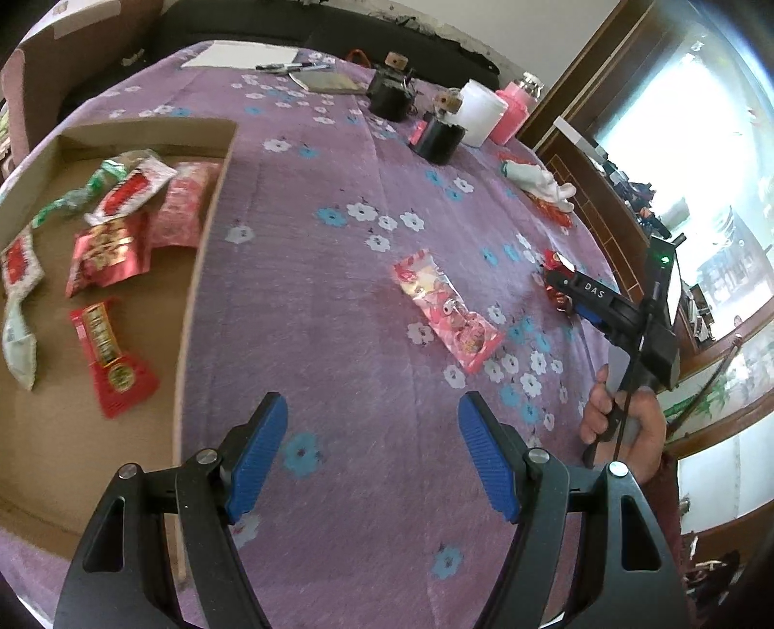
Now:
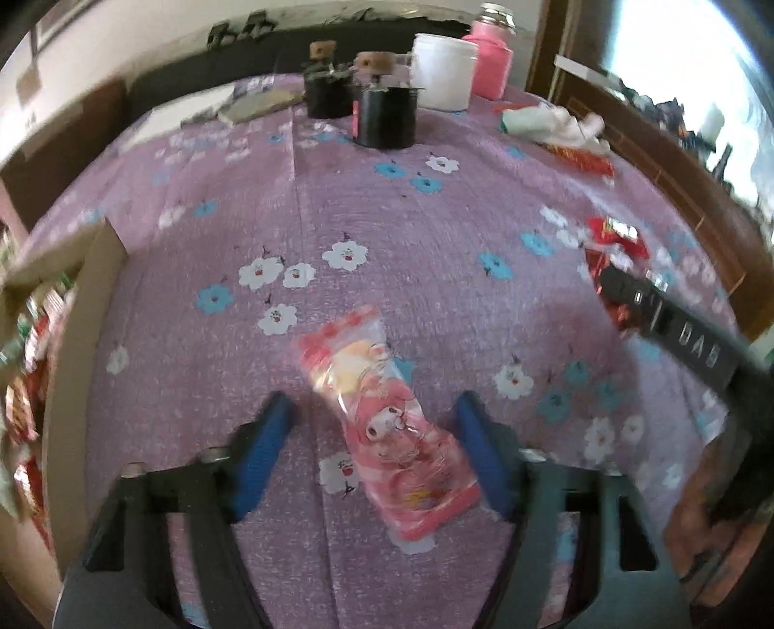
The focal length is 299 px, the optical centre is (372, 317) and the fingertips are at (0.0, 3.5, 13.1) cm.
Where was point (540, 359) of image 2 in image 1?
[509, 309]
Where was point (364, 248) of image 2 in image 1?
[422, 221]
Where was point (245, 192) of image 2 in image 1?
[339, 153]
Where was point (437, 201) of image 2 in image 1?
[460, 208]
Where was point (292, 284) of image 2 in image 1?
[384, 226]
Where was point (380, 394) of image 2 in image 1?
[447, 293]
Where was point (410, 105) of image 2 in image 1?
[458, 139]
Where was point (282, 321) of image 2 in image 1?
[381, 245]
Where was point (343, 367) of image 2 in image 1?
[423, 279]
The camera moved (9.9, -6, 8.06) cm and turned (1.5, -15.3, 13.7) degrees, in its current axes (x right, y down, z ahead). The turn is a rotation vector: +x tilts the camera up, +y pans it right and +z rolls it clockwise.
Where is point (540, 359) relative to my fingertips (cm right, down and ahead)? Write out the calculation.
Same point in image 1: (509, 309)
Lens distortion: too large to triangulate
Depth ≈ 13.5 cm
Right of the camera ≈ 8.6 cm
Down from the camera ≈ 2.2 cm
Offset = (right, down, depth) - fingertips = (8.6, 2.2, 13.5) - (0.0, 3.5, 13.1) = (8.6, -1.3, 0.4) cm
Between the fingers? no
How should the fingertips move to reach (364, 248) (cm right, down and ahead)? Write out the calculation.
Same point in image 1: (422, 221)
Lens distortion: small
Corrected for the turn = (422, 221) rotated by (-1.5, 15.3, -13.7) degrees = (482, 203)
Disparity in x = 482 - 364 = 118 px
Pixels from centre = 482 - 372 = 110 px
Depth = (focal length * move right - pixels from centre * move ahead) / disparity = (299 * 9.9 - 110 * 8.06) / 118 = (2960.1 - 886.6) / 118 = 2073.5 / 118 = 17.6 cm
Right of the camera = (x - centre x) * depth / focal length = (364 - 372) * 17.6 / 299 = -0.5 cm
Down from the camera = (y - centre y) * depth / focal length = (248 - 317) * 17.6 / 299 = -4.1 cm
Offset = (right, down, depth) - fingertips = (-0.5, -4.1, 17.6) - (0.0, 3.5, 13.1) = (-0.5, -7.6, 4.5) cm
Between the fingers? no
